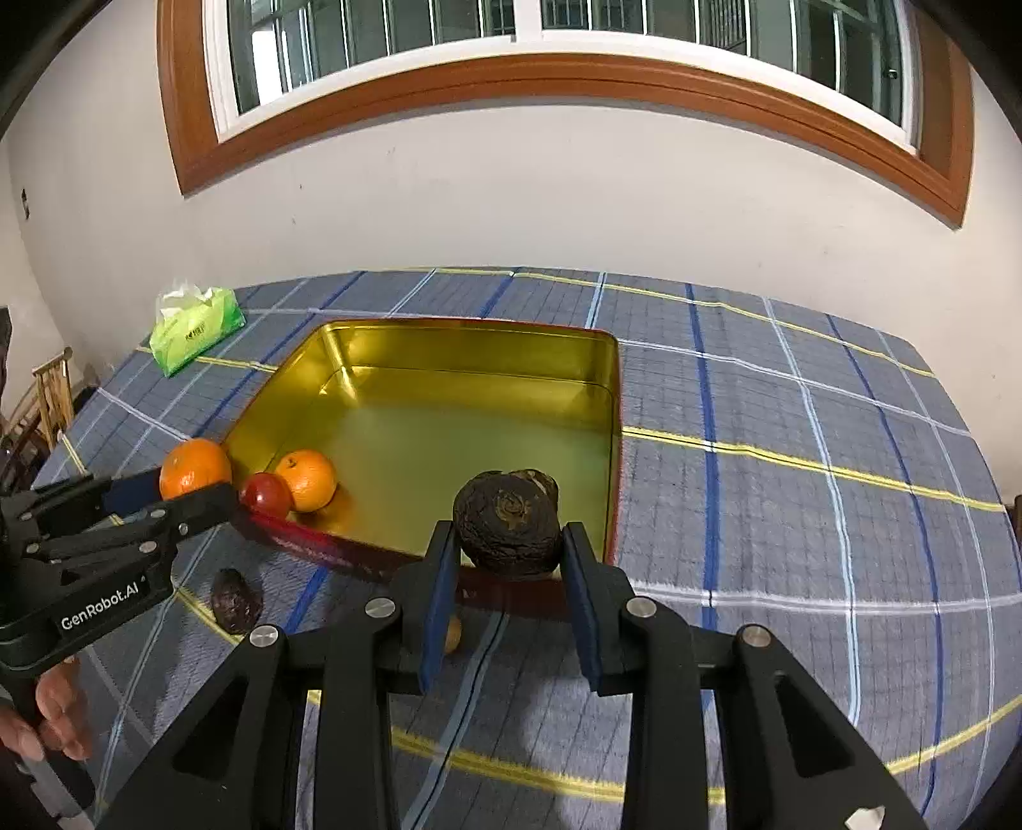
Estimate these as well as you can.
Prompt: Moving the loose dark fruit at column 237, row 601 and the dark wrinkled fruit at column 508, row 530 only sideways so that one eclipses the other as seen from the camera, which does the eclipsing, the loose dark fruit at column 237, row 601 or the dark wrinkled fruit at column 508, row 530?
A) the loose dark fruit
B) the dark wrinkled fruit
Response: B

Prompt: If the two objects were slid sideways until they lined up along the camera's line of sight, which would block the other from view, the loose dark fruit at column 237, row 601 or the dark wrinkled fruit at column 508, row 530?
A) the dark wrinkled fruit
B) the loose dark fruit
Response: A

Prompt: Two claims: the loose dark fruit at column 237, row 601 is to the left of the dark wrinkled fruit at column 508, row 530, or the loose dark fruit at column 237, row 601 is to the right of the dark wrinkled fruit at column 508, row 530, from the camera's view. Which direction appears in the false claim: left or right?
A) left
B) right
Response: B

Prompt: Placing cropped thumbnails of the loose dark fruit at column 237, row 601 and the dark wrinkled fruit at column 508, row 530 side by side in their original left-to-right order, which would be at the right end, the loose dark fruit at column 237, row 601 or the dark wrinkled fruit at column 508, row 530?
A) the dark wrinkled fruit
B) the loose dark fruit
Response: A

